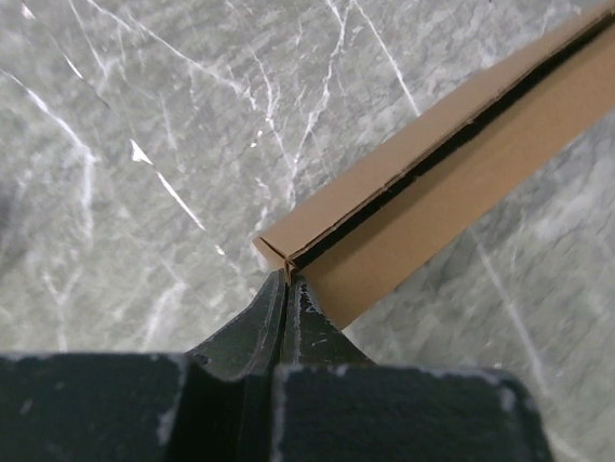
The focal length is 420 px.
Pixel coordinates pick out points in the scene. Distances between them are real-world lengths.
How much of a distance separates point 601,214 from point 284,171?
220mm

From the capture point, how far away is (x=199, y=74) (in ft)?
1.14

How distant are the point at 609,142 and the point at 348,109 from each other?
0.19 metres

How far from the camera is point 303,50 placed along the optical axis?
34.6 cm

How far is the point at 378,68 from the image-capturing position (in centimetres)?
33.4

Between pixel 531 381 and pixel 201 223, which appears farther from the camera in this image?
pixel 201 223

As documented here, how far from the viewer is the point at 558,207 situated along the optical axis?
0.942ft

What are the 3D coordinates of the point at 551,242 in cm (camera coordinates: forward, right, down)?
(28.0, 16.3, 0.8)

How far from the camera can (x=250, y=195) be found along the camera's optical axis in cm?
31.0

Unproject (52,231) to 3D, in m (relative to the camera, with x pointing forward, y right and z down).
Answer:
(0.315, -0.191, 0.000)

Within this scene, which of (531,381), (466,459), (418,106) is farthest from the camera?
(418,106)

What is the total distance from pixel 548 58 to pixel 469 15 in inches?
7.55

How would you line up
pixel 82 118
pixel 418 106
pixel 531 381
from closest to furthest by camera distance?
pixel 531 381 → pixel 418 106 → pixel 82 118

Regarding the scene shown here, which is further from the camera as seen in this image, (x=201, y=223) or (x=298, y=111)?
(x=298, y=111)

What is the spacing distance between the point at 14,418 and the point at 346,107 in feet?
1.04

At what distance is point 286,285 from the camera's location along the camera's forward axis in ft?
0.43

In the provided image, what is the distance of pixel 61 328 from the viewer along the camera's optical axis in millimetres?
291

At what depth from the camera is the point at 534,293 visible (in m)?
0.27

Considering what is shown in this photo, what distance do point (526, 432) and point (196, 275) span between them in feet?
0.92

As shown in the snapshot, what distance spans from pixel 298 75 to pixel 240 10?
0.286ft

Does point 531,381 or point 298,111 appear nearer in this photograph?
point 531,381

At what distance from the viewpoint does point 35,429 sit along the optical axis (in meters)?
0.03

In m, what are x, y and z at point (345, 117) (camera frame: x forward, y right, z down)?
(0.323, 0.029, -0.086)
